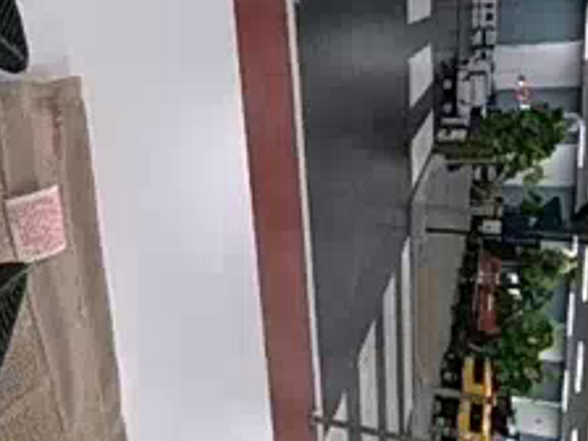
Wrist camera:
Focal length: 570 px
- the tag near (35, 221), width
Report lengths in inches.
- 0.8 in
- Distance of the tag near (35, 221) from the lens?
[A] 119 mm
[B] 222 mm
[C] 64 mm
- [B] 222 mm
